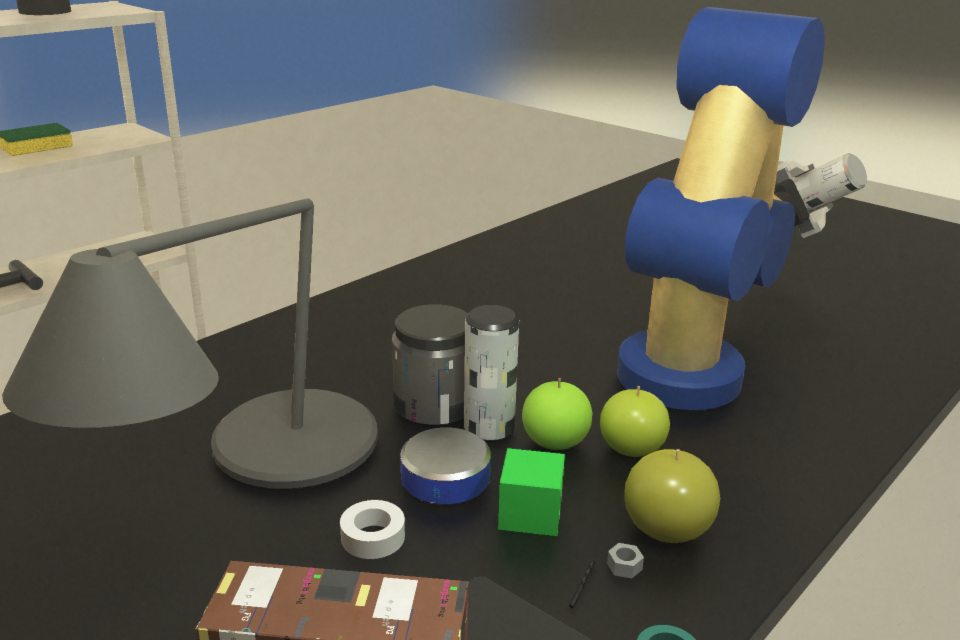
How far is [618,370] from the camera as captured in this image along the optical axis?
103.6 centimetres

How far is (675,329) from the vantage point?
97.5 cm

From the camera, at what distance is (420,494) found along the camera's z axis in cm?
82.6

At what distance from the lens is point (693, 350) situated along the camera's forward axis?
0.981 metres

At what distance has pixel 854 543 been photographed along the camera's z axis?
2224 mm

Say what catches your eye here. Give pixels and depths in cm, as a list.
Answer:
- cube [531,492]: 77.6 cm
- can [490,371]: 88.2 cm

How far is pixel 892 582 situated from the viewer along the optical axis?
2.103 metres

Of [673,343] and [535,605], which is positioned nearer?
[535,605]

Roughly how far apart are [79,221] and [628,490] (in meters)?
3.922

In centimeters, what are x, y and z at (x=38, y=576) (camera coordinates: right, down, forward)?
(-36.1, 20.9, 73.7)

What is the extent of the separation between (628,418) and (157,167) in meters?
4.531

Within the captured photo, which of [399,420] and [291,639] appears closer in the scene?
[291,639]

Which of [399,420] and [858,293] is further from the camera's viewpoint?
[858,293]

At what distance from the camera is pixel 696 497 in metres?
0.750

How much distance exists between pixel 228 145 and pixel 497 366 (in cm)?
478.5

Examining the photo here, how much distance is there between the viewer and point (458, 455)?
2.757 ft

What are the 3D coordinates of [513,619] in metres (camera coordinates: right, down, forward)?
(0.026, 0.230, 0.693)

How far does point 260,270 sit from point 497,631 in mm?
3145
